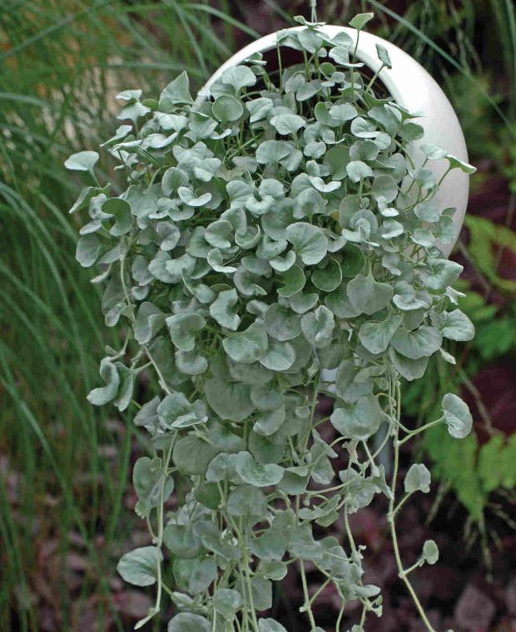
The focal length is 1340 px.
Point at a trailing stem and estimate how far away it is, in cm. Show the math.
Pixel: (392, 502)
Endpoints: (392, 380), (429, 629)
Apparent size = √((429 - 392)² + (629 - 380)²) = 252 px
Actual size ≈ 15.9 cm
Depth = focal length · actual size / apparent size = 1340 · 15.9 / 252 = 84.5 cm
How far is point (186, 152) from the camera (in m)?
0.806
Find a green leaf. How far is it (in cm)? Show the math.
Pixel: (358, 418)
Endpoints: (334, 427), (381, 410)
Apparent size = √((381 - 334)² + (427 - 410)²) = 50 px
Actual size ≈ 2.9 cm
Depth = focal length · actual size / apparent size = 1340 · 2.9 / 50 = 77.7 cm
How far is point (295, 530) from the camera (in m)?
0.817
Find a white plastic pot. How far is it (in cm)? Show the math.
Pixel: (404, 95)
Endpoints: (275, 32), (467, 157)
Apparent size = √((467 - 275)² + (157 - 32)²) = 229 px
Actual size ≈ 15.2 cm
Depth = focal length · actual size / apparent size = 1340 · 15.2 / 229 = 88.9 cm
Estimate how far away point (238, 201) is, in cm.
78.7
